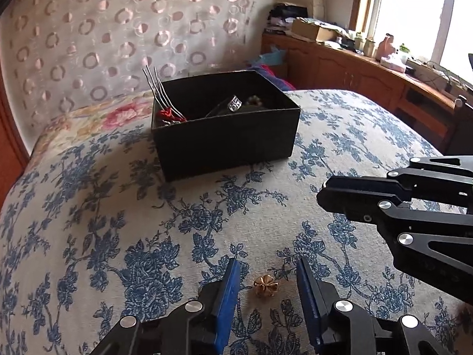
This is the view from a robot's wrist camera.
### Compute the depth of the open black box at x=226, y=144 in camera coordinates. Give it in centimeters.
17.9 centimeters

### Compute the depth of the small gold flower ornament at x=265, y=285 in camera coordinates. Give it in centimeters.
13.1 centimeters

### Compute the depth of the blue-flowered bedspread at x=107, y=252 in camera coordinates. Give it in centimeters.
13.4 centimeters

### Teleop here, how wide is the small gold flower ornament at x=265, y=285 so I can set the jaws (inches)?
0.6 inches

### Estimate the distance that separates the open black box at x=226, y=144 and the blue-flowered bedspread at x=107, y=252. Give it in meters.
0.132 meters

